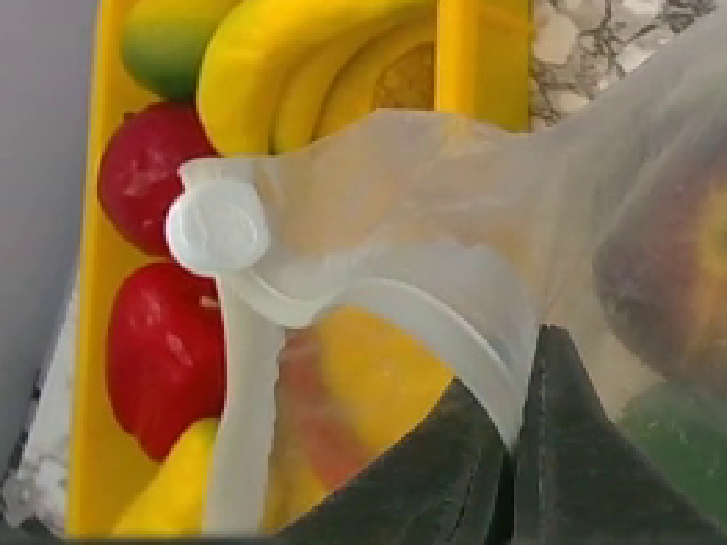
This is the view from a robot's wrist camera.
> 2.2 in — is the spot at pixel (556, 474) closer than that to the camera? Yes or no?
no
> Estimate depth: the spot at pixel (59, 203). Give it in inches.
28.6
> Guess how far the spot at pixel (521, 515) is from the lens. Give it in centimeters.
8.6
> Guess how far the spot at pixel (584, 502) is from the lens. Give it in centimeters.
8.4
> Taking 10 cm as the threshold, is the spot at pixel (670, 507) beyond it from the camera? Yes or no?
no
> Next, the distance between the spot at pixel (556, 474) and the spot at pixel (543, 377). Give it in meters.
0.029
